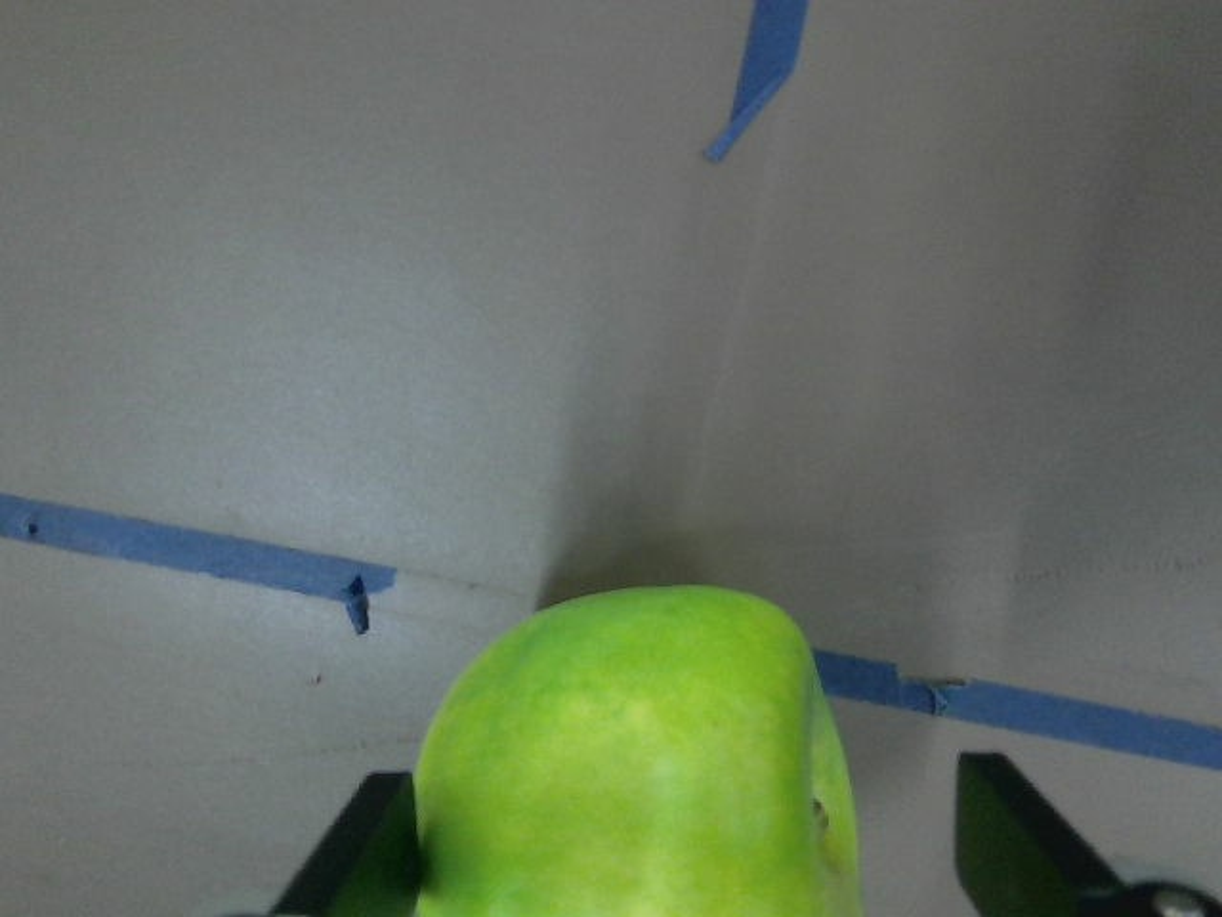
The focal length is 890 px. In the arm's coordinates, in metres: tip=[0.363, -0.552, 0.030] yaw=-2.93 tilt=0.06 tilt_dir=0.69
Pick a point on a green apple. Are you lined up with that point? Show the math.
Green apple: pixel (634, 755)
Where the gripper would land: (680, 778)
Error right in the image ≈ -0.007 m
Error up in the image ≈ 0.013 m
Image right, in the arm's axes = (cos(yaw), sin(yaw)) = (cos(-2.93), sin(-2.93)) = (-0.978, -0.210)
Image up, in the arm's axes = (-sin(yaw), cos(yaw)) = (0.210, -0.978)
Move = error right · image right + error up · image up = -0.007 · (-0.978, -0.210) + 0.013 · (0.210, -0.978) = (0.010, -0.011) m
Goal = tip + move = (0.363, -0.552) + (0.010, -0.011) = (0.373, -0.563) m
Distance to move = √(0.010² + (-0.011)²) = 0.015 m
Lined up (within 0.02 m)? 0.015 < 0.02, so yes
